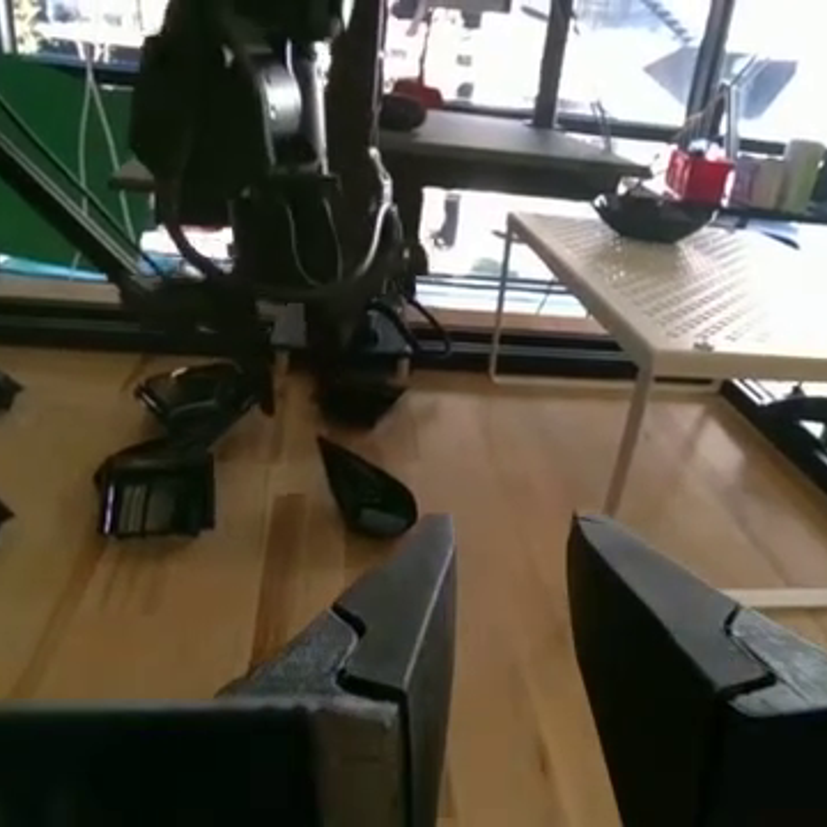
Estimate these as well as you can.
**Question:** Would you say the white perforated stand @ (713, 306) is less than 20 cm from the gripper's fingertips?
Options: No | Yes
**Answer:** No

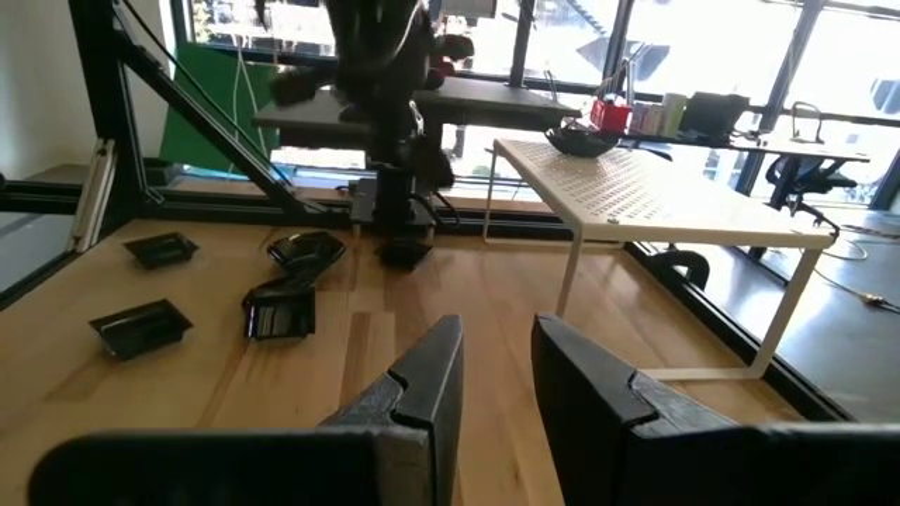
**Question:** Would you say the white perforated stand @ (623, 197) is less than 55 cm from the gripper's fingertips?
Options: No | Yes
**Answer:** Yes

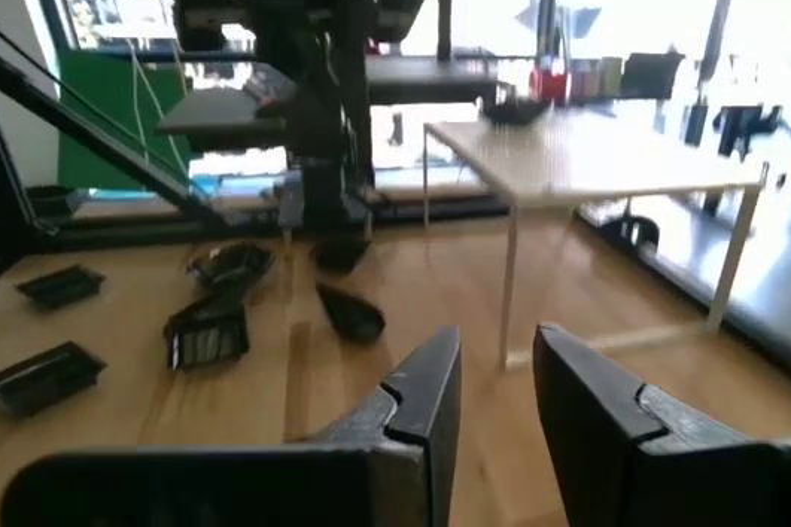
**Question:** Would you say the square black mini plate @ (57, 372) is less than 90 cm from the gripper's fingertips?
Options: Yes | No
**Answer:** Yes

